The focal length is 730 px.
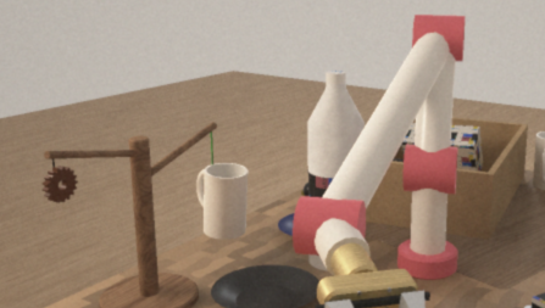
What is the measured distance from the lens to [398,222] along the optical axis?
132.2 cm

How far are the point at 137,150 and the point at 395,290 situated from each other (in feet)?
1.368

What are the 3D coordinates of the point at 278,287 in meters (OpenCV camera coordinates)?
(0.010, 0.200, 1.096)

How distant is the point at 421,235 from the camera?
1109 mm

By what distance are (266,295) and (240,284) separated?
4.8 centimetres

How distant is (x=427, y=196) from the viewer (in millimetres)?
1087

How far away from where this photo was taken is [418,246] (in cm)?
111.6

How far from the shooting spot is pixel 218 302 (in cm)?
102.2

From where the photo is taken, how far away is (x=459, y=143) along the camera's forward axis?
1472 mm

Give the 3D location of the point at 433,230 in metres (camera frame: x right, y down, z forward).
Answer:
(0.247, 0.119, 1.101)

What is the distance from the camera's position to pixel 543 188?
1494 millimetres

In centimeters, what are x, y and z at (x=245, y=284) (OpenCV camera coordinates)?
(-3.9, 19.5, 110.3)

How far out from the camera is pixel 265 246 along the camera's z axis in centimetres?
125.7

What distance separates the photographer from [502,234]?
1.269m
